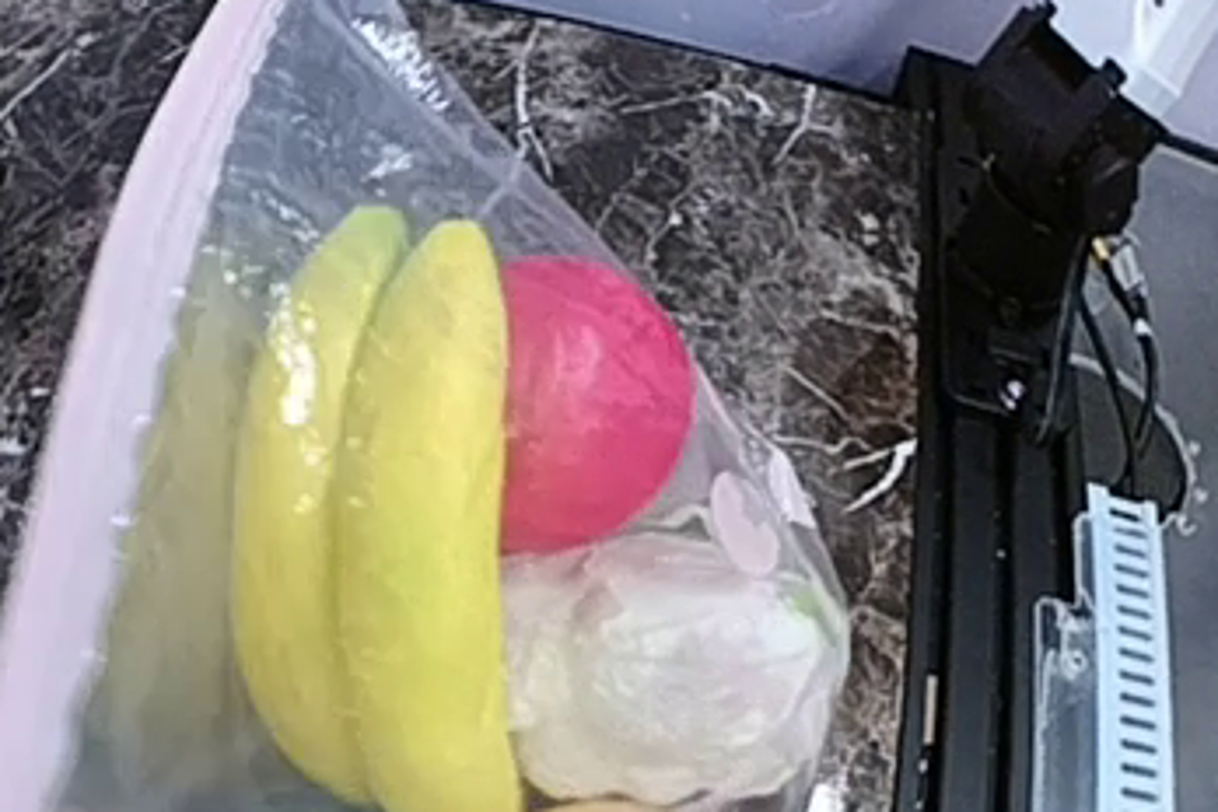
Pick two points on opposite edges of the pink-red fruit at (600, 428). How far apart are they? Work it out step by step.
Real size: about 7.1 cm
Edge pixels: (600, 264), (600, 540)
Apparent size = 540 - 264 = 276 px
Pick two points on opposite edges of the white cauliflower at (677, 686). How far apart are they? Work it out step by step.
Real size: about 6.3 cm
Edge pixels: (671, 532), (682, 798)
Apparent size = sqrt((682 - 671)^2 + (798 - 532)^2) = 266 px
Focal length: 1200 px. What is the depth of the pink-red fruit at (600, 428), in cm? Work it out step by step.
Depth = focal length * real size / apparent size = 1200 * 7.1 / 276 = 30.9 cm
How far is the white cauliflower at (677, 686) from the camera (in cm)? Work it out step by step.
Depth = focal length * real size / apparent size = 1200 * 6.3 / 266 = 28.4 cm
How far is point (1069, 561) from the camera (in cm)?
48.3
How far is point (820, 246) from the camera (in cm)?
58.3
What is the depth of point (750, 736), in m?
0.277
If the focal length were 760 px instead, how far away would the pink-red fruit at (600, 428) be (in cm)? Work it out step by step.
Depth = focal length * real size / apparent size = 760 * 7.1 / 276 = 19.6 cm
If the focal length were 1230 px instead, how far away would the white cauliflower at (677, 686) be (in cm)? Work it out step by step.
Depth = focal length * real size / apparent size = 1230 * 6.3 / 266 = 29.1 cm
